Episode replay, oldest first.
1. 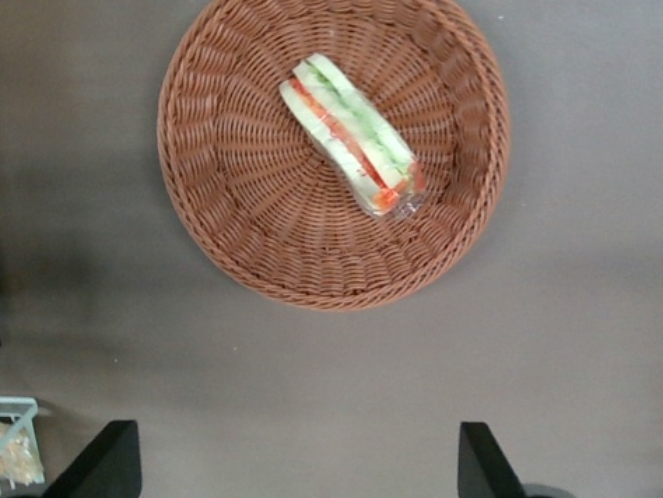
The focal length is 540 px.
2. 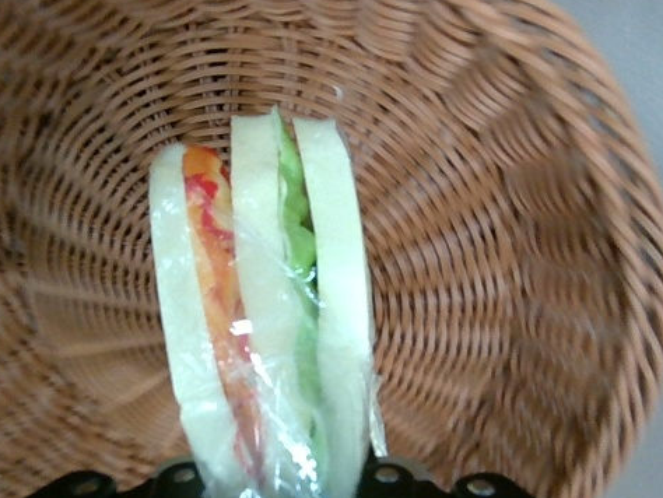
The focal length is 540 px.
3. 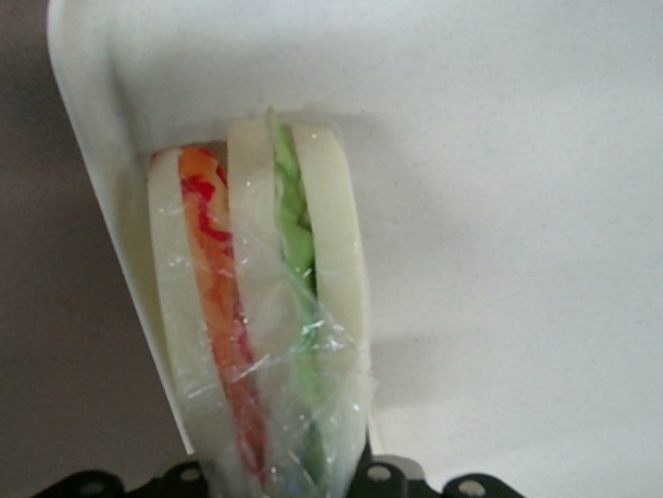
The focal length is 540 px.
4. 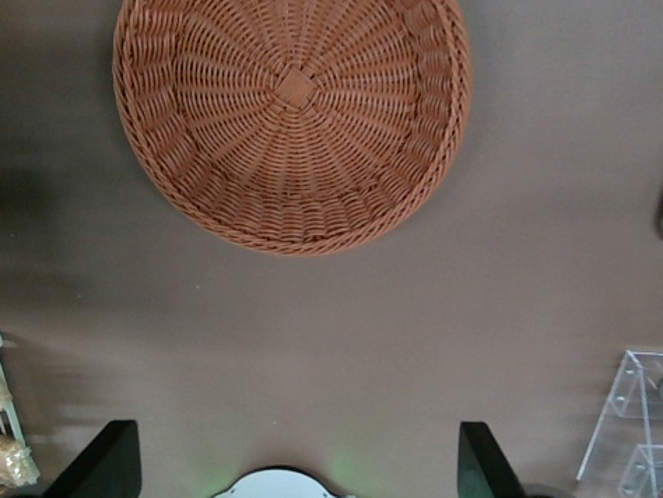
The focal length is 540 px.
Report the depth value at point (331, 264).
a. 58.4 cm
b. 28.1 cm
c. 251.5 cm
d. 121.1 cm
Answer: a.
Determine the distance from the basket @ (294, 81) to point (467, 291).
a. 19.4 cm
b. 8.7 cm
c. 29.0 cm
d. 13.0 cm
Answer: c.
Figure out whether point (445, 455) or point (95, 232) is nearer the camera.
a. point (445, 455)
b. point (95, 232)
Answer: b.
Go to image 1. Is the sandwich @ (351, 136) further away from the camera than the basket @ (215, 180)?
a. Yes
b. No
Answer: b.
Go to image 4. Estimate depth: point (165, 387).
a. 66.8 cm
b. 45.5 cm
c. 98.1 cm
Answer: a.
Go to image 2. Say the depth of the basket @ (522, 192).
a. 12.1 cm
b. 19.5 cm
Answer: b.
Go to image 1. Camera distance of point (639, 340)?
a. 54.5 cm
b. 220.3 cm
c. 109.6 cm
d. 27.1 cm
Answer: a.
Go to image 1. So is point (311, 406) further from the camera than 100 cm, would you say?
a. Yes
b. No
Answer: b.
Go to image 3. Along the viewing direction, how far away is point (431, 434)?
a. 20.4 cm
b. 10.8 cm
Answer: a.
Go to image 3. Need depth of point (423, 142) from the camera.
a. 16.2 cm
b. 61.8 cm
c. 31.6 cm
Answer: a.
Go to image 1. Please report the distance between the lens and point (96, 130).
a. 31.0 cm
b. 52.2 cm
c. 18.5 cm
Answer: b.
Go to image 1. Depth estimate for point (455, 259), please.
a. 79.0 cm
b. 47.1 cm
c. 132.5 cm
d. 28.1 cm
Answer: b.
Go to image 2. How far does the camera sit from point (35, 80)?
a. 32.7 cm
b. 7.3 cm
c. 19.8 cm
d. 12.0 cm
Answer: c.
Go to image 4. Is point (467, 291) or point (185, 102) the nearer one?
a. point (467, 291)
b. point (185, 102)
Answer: b.
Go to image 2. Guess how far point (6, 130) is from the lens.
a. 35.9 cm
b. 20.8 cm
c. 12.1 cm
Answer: b.
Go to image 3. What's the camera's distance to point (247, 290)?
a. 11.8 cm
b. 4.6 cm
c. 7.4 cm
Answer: a.
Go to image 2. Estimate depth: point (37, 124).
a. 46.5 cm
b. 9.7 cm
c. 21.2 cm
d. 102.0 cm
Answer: c.
